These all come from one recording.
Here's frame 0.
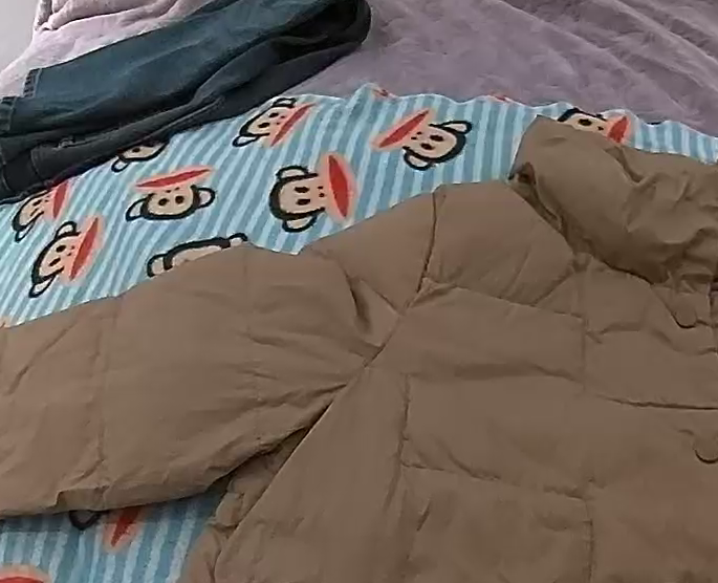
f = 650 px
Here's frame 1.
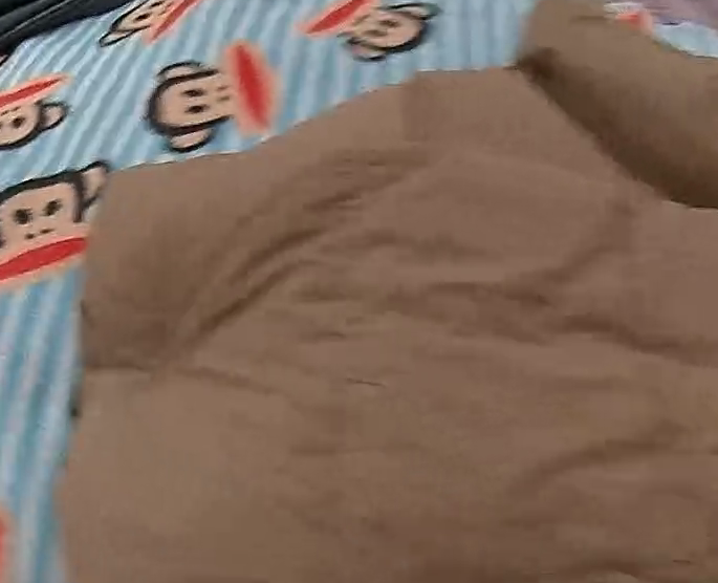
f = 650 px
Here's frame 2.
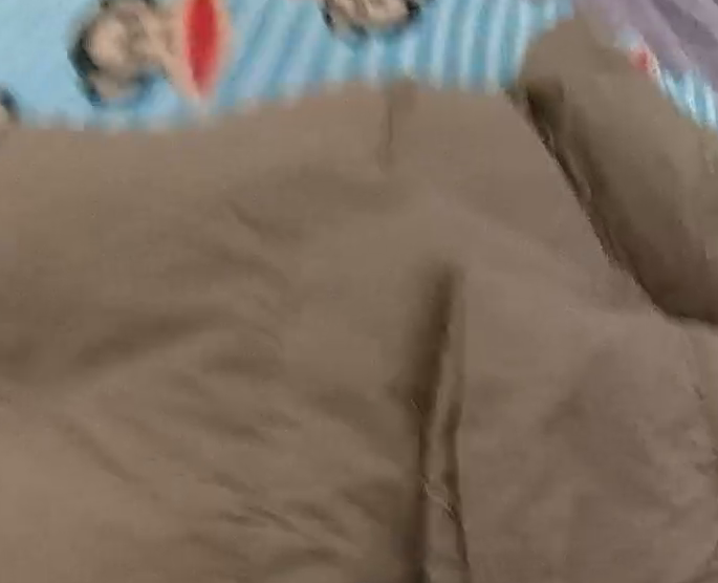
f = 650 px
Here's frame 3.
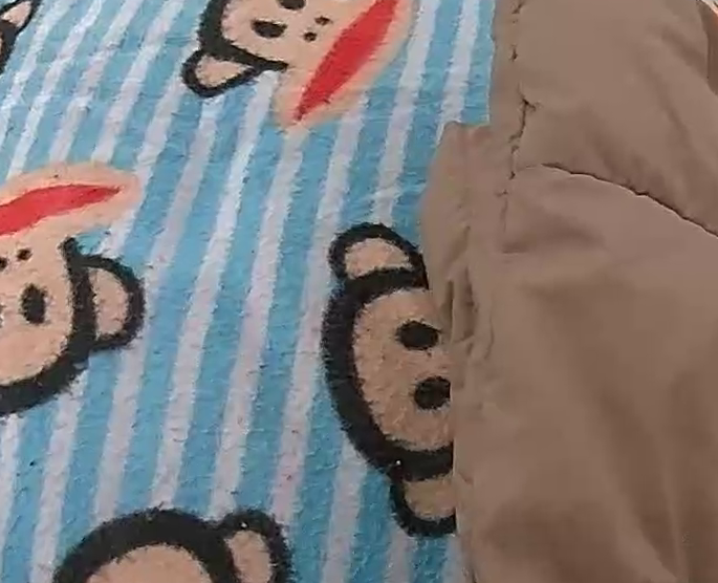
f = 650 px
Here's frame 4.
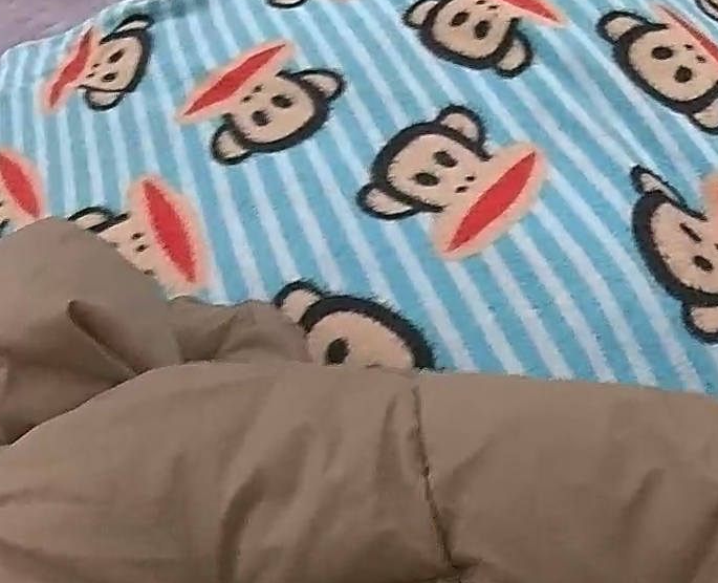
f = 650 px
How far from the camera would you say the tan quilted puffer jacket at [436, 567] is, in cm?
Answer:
11.0 centimetres.
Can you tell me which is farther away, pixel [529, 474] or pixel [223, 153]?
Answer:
Pixel [223, 153].
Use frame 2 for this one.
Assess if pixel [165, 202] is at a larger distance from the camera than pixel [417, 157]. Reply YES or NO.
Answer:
NO.
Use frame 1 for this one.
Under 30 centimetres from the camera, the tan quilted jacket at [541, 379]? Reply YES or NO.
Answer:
YES.
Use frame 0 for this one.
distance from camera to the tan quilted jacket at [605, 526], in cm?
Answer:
28.5 centimetres.
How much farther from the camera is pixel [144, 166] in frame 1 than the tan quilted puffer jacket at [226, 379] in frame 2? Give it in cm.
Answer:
9.9 centimetres.
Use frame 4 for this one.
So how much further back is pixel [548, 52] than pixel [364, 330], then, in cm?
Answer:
6.3 centimetres.
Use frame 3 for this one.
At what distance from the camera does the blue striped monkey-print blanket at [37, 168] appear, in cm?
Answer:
18.4 centimetres.
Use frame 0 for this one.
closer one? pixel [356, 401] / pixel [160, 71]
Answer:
Pixel [356, 401].
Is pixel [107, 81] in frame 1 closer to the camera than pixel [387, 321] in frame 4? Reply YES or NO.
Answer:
NO.
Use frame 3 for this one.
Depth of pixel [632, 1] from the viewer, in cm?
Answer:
14.5 centimetres.
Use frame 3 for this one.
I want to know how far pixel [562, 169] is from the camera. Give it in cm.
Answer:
12.3 centimetres.
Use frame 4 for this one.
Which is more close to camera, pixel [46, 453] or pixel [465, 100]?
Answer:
Pixel [46, 453].
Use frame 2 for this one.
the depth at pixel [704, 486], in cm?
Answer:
17.3 centimetres.
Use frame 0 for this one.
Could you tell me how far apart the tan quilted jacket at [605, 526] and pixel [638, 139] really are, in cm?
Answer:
37.0 centimetres.
